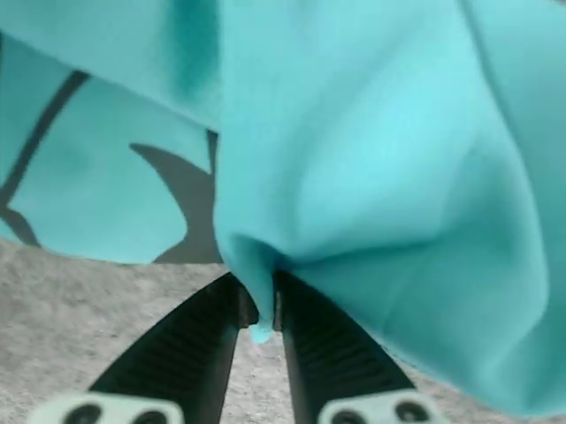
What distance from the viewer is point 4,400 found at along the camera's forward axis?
0.20m

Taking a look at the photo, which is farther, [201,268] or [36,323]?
[36,323]

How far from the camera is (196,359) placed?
90 mm

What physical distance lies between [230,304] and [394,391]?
0.05 m

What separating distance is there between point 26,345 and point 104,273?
0.07 metres

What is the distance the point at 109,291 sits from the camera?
13.3 cm

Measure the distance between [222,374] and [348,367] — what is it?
0.03 meters

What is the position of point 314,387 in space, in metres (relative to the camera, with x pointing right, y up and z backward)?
(0.005, -0.037, -0.085)

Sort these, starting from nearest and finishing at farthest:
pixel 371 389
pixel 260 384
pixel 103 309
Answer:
pixel 371 389, pixel 103 309, pixel 260 384

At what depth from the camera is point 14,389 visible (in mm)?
188

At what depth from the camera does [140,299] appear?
134 mm

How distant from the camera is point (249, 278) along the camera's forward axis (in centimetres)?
11.6

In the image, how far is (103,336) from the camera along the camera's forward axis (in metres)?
0.15

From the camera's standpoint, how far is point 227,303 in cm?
11.0

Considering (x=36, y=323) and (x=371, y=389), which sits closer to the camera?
(x=371, y=389)

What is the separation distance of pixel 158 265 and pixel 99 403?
0.06m

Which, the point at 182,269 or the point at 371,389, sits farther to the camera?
the point at 182,269

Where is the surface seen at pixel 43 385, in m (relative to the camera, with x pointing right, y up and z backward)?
(-0.113, -0.079, -0.182)

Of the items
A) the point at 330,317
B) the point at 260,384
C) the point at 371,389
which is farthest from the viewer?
the point at 260,384

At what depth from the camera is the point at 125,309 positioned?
0.14m

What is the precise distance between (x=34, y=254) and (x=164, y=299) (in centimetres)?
4.2

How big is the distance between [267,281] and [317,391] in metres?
0.04

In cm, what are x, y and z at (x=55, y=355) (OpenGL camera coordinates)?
(-9.7, -5.9, -16.3)
